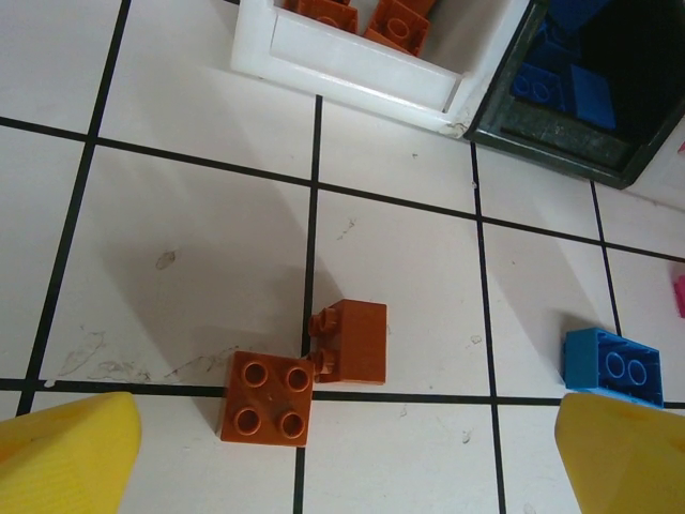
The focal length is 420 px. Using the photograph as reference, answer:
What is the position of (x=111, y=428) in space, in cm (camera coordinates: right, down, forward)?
(-4.6, 3.4, 8.4)

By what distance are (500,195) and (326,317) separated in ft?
0.493

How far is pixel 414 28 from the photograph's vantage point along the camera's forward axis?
0.789 ft

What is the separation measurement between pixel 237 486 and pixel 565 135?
23.8cm

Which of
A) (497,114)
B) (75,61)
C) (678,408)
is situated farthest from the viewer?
(678,408)

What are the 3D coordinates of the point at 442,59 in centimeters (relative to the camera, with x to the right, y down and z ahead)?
(5.6, -11.0, 23.2)

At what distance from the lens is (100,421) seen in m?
0.080

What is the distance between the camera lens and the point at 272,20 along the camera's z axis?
17.6 cm

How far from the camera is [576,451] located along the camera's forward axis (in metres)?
0.087

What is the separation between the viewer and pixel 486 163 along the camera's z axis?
25.9 centimetres

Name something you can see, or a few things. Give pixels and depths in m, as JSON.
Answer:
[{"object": "loose blue lego", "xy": [610, 365], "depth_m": 0.225}]

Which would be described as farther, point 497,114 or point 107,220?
point 497,114

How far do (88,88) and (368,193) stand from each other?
13.7 centimetres

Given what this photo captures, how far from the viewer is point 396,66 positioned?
0.197 metres

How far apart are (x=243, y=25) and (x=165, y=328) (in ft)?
0.421

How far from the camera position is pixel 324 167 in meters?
0.216

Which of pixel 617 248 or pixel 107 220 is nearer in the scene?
pixel 107 220

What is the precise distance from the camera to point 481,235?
0.792ft
